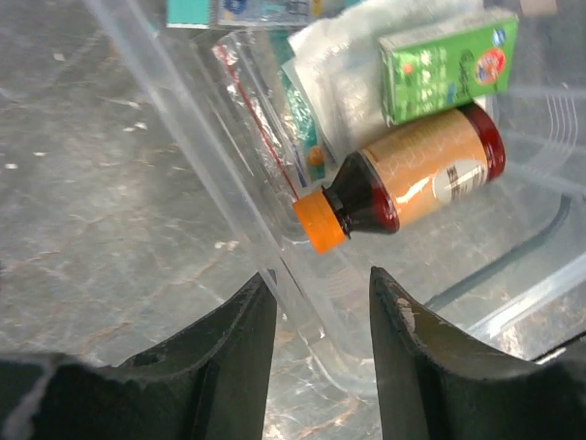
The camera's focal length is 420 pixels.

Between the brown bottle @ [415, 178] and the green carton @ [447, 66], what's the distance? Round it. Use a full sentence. In the real scene, the brown bottle @ [415, 178] and the green carton @ [447, 66] are separated by 5 cm, point to point.
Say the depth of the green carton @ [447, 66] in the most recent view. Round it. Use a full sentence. As far as I can tell, the green carton @ [447, 66] in the most recent view is 17 cm from the camera.
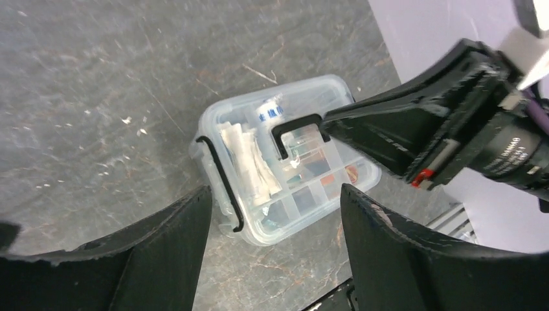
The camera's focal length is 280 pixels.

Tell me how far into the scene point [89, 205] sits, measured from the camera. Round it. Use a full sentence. The camera sees point [89, 205] at a depth of 34 cm.
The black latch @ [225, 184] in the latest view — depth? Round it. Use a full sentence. The range from the camera to the black latch @ [225, 184] in the latest view is 29 cm.
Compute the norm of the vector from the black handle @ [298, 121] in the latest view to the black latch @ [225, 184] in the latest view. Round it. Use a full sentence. The 3D distance between the black handle @ [298, 121] in the latest view and the black latch @ [225, 184] in the latest view comes to 12 cm.
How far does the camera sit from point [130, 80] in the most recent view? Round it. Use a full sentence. From where the picture was taken, point [130, 80] in the most recent view is about 39 cm away.
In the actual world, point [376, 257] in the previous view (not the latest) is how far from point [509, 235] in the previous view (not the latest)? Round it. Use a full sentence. The vector from point [376, 257] in the previous view (not the latest) to point [509, 235] in the previous view (not the latest) has a length of 10 cm.
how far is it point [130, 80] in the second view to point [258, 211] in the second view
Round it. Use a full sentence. Between point [130, 80] in the second view and point [258, 211] in the second view, the distance is 27 cm.
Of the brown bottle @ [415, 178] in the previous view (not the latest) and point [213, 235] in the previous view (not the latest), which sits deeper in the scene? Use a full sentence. Checking the brown bottle @ [415, 178] in the previous view (not the latest) against point [213, 235] in the previous view (not the latest), the farther from the camera turns out to be point [213, 235] in the previous view (not the latest).
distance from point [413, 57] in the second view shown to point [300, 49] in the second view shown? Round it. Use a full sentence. The distance from point [413, 57] in the second view shown to point [300, 49] in the second view shown is 31 cm.
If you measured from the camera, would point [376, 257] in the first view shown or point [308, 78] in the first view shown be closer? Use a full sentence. Of point [308, 78] in the first view shown and point [376, 257] in the first view shown, the one nearer the lens is point [308, 78] in the first view shown.
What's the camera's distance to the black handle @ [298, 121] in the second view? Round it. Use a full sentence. Relative to the camera, the black handle @ [298, 121] in the second view sits at a depth of 34 cm.
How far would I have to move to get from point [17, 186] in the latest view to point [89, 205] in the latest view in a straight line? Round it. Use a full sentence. Point [89, 205] in the latest view lies at a distance from point [17, 186] in the latest view of about 7 cm.
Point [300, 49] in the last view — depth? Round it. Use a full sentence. Point [300, 49] in the last view lies at roughly 55 cm from the camera.
